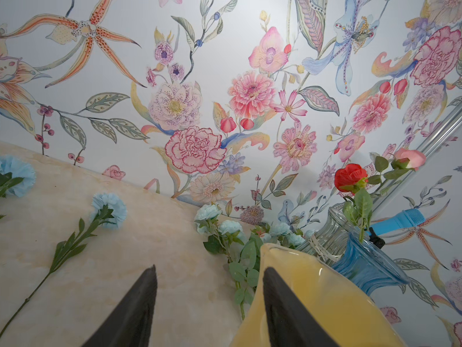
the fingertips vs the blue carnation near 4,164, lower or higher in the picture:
Lower
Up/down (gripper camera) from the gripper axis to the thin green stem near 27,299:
Down
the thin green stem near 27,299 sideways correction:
217mm left
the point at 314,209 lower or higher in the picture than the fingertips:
Higher
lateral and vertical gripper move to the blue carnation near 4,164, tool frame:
318mm left, 41mm down
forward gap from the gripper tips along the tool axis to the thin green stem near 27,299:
78mm
